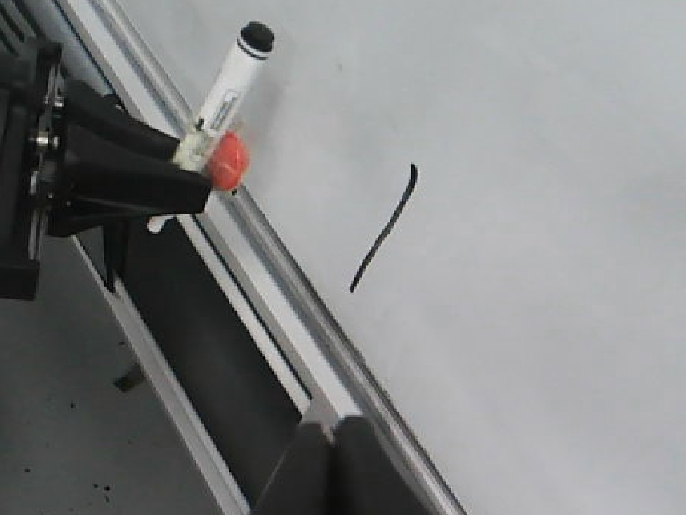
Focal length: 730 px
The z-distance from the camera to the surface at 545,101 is 22cm.
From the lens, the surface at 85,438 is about 115cm away.
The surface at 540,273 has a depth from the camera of 25cm.
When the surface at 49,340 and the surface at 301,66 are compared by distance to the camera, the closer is the surface at 301,66.
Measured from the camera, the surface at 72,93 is 32cm away.
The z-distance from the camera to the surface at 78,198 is 32cm.
